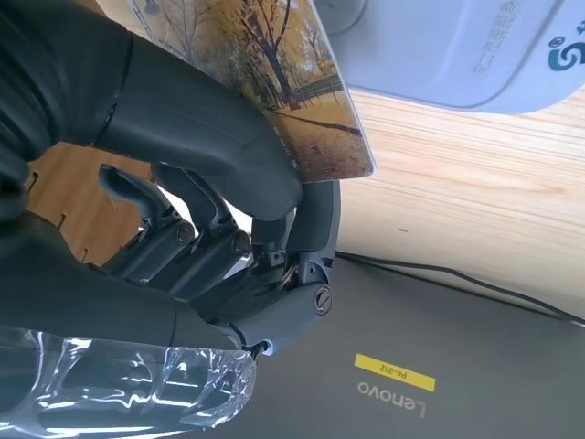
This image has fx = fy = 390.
1. Find a laptop and give the pixel.
column 462, row 367
2. I need the actual distance from the spot at pixel column 430, row 339 to the spot at pixel column 446, row 353, not the on-screen one. Tell me briefly.
Best guess: 1.9 cm.
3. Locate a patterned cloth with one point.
I can't answer that: there isn't a patterned cloth in the photo.
